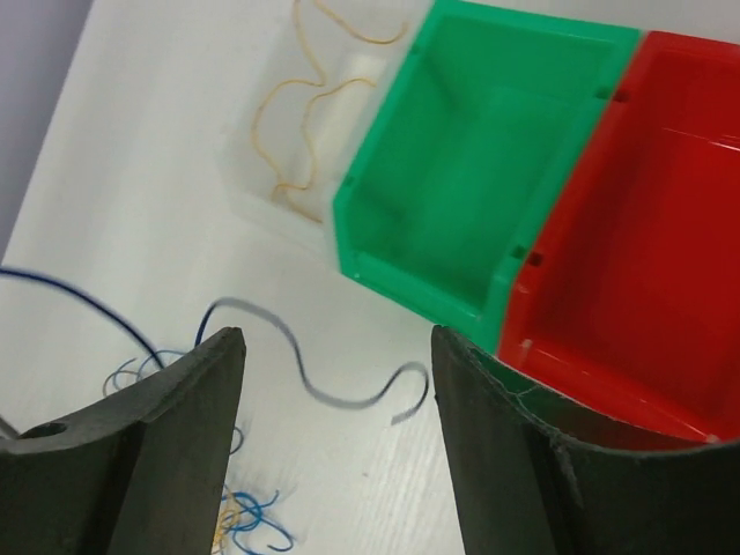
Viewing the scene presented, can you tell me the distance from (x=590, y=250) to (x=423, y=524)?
0.204m

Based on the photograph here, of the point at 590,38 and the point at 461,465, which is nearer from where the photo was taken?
the point at 461,465

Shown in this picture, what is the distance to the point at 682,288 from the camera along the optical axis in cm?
29.0

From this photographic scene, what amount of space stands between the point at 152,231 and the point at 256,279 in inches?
5.89

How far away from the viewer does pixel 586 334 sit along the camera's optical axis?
30.6 centimetres

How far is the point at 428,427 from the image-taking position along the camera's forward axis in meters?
0.339

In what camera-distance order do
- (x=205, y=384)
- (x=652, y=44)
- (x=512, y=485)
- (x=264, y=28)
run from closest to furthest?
(x=512, y=485) < (x=205, y=384) < (x=652, y=44) < (x=264, y=28)

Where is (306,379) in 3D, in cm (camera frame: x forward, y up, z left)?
(38.6, -8.0, 4.9)

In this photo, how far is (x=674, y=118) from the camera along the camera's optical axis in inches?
11.35

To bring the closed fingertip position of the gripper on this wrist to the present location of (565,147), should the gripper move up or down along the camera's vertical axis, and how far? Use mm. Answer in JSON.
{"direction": "up", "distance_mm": 83}

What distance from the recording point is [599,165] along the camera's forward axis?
24.9cm

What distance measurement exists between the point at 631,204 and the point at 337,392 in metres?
0.232

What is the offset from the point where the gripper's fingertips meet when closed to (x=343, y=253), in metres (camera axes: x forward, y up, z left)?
(0.188, 0.033, 0.007)

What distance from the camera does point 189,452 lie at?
9.4cm

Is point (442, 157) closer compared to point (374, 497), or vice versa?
point (374, 497)

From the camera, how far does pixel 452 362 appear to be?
0.124 metres

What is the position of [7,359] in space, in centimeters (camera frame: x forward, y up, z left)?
(57.0, -9.8, 43.6)

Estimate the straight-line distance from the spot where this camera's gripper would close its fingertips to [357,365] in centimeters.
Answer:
22.6

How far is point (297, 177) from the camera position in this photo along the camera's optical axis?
423mm

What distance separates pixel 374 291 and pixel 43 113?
0.574m

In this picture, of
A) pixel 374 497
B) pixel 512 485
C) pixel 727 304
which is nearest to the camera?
pixel 512 485

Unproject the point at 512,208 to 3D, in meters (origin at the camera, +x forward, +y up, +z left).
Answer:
(0.340, 0.046, -0.095)

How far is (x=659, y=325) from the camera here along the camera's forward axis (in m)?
0.292

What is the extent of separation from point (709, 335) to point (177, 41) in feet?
1.812

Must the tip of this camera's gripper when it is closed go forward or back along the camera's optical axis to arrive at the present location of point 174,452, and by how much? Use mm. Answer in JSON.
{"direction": "back", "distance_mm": 63}

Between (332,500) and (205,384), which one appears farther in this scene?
(332,500)

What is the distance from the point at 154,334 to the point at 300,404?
0.179 meters
